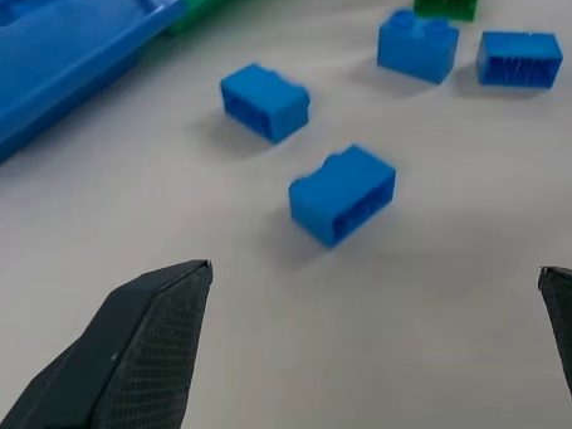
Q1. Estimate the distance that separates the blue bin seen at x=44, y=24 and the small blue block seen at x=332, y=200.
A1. around 0.124 m

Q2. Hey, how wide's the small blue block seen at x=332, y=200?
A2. around 0.024 m

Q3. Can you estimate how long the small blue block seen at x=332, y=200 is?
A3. around 0.035 m

